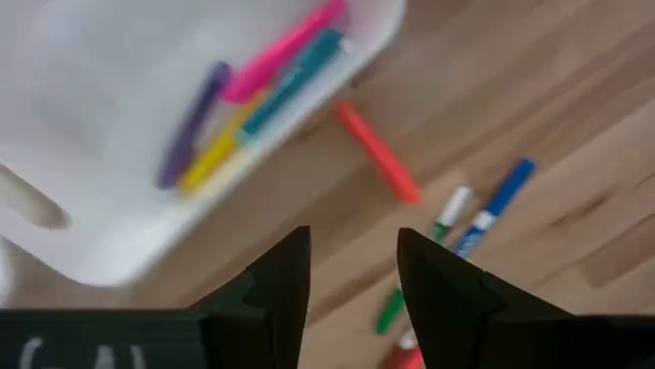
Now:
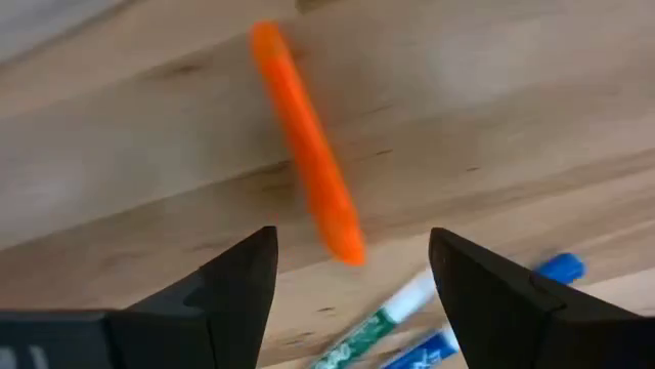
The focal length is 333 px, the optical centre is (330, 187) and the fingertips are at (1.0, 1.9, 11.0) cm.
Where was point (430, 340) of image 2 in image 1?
[470, 229]
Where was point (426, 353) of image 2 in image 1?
[469, 237]
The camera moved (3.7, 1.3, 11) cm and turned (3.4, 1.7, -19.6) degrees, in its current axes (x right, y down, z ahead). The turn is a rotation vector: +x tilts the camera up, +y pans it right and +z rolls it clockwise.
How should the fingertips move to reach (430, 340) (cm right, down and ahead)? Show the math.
Match in image 1: (470, 229)
Lens distortion: small
Without the rotation = (470, 229) rotated by (-3.4, -1.7, 19.6) degrees = (435, 291)
Shift in y = 291 - 340 = -49 px
Pixels from centre = 291 - 187 = 104 px
Depth = (focal length · move down - pixels from centre · move ahead) / shift = (333 · 1.3 - 104 · 11) / (-49) = (432.9 - 1144) / (-49) = -711.1 / (-49) = 14.5 cm
Right of the camera = (x - centre x) · depth / focal length = (430 - 330) · 14.5 / 333 = 4.4 cm
Down from the camera = (y - centre y) · depth / focal length = (340 - 187) · 14.5 / 333 = 6.7 cm
Offset = (right, down, depth) - fingertips = (4.4, 6.7, 14.5) - (1.0, 1.9, 11.0) = (3.4, 4.8, 3.5) cm
Between the fingers? no
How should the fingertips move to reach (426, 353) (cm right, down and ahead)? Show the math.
Match in image 1: (469, 237)
Lens distortion: small
Without the rotation = (469, 237) rotated by (-3.4, -1.7, 19.6) degrees = (432, 299)
Shift in y = 299 - 353 = -54 px
Pixels from centre = 299 - 187 = 112 px
Depth = (focal length · move down - pixels from centre · move ahead) / shift = (333 · 1.3 - 112 · 11) / (-54) = (432.9 - 1232) / (-54) = -799.1 / (-54) = 14.8 cm
Right of the camera = (x - centre x) · depth / focal length = (426 - 330) · 14.8 / 333 = 4.3 cm
Down from the camera = (y - centre y) · depth / focal length = (353 - 187) · 14.8 / 333 = 7.4 cm
Offset = (right, down, depth) - fingertips = (4.3, 7.4, 14.8) - (1.0, 1.9, 11.0) = (3.3, 5.5, 3.8) cm
Between the fingers? no
